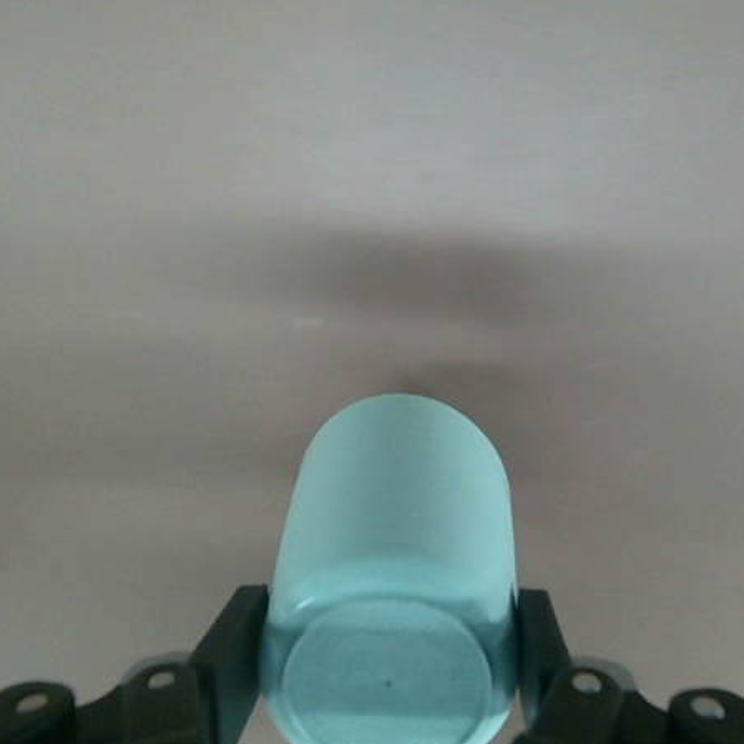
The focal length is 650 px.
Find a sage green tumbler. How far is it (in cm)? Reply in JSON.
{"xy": [389, 641], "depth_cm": 13.1}
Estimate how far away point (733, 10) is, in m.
0.27
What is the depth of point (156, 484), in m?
0.33
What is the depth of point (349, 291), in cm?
30.3
